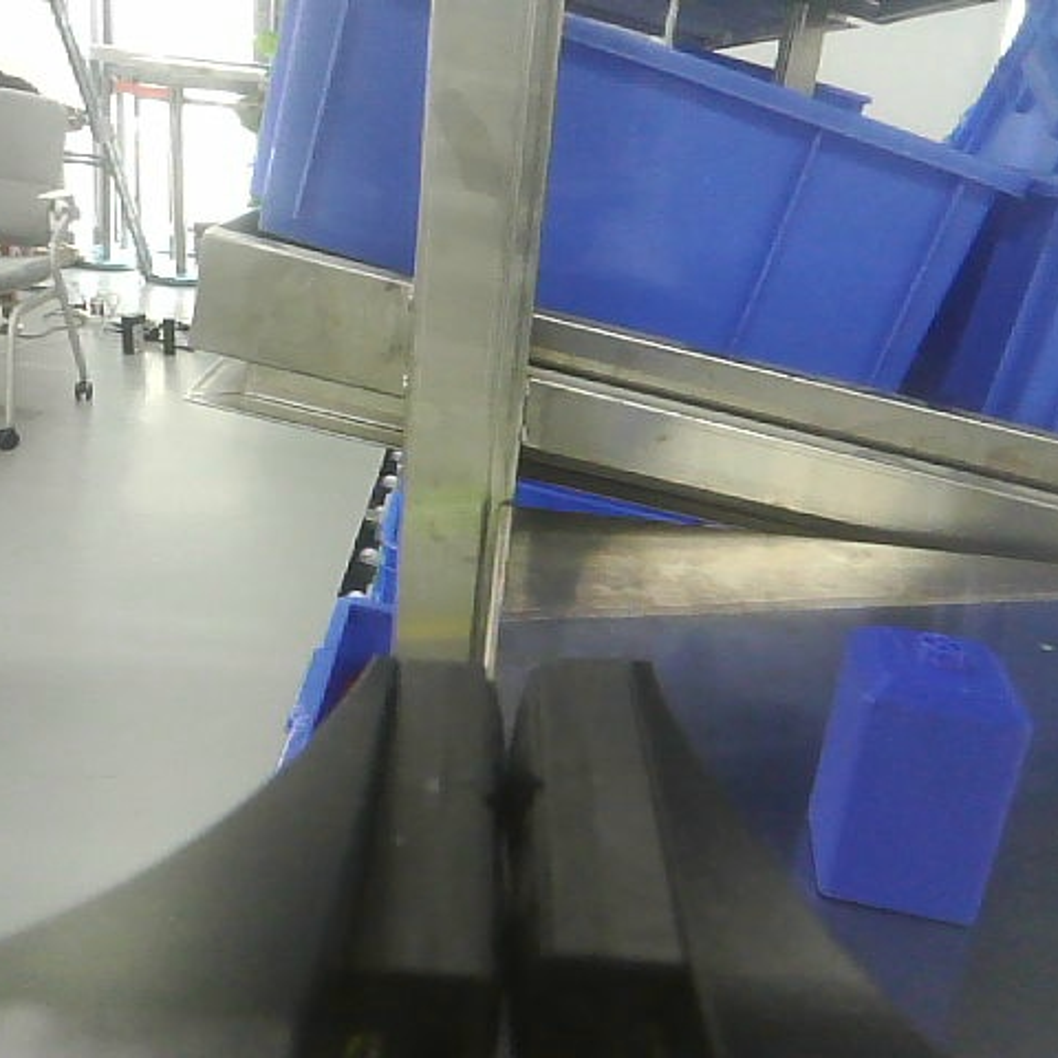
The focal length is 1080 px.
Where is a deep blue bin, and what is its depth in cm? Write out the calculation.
Pixel: (929, 728)
Endpoints: (888, 909), (949, 640)
Span in pixels = √((949 − 888)² + (909 − 640)²) = 276 px
Real span ≈ 8.1 cm
Distance from the camera = focal length × real span ÷ span in pixels = 1080 × 8.1 ÷ 276 = 31.7 cm
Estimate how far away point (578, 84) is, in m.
0.645
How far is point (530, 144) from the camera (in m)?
0.548
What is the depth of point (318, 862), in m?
0.077
